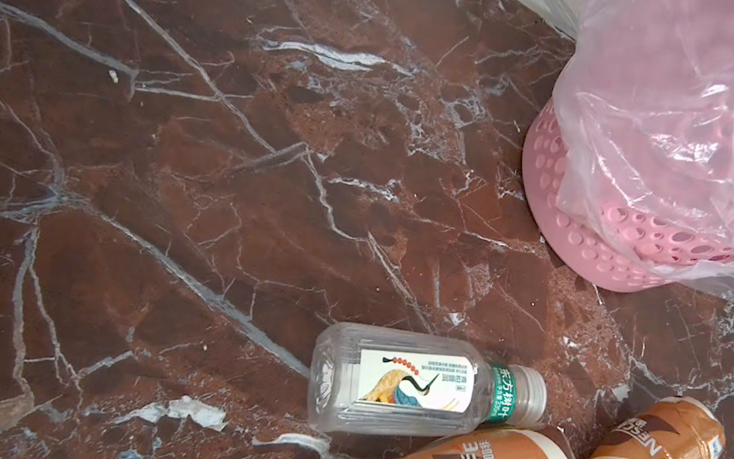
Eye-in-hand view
What distance separates the spot at pixel (41, 215) from the camera?
Options: 7.8 cm | 19.4 cm | 30.5 cm | 12.3 cm
30.5 cm
What's the distance to the spot at pixel (415, 359) from the camera position?
Options: 54.6 cm | 25.8 cm
25.8 cm
How far is the spot at pixel (604, 84) from where the picture was taken?
Options: 38.1 cm | 25.0 cm
25.0 cm
What's the camera depth reading for the spot at pixel (604, 71)?
Options: 25.0 cm | 220.6 cm | 51.6 cm | 106.7 cm
25.0 cm
